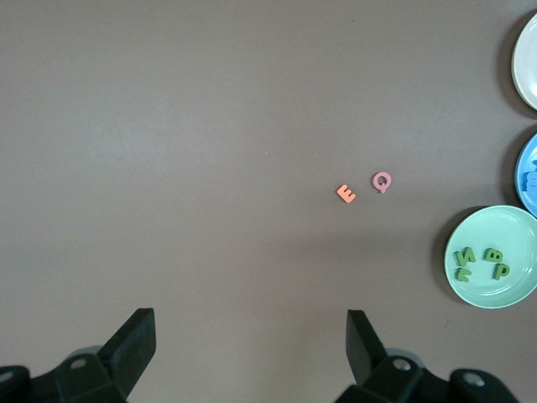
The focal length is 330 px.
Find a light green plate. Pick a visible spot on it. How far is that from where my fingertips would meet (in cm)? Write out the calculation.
Where the fingertips would meet: pixel (250, 328), depth ≈ 16.4 cm
Light green plate: pixel (504, 228), depth ≈ 61.8 cm
Forward = object depth − fingertip depth = 61.8 − 16.4 = 45.4 cm
Right of the fingertips ≈ 45.8 cm
Down from the fingertips ≈ -1.7 cm
Total distance = √(forward² + right² + down²) = √(45.4² + 45.8² + (-1.7)²) = 64.5 cm
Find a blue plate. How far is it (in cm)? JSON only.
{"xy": [524, 165], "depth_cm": 59.1}
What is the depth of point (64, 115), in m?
0.57
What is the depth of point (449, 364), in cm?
65.7
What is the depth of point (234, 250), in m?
0.61
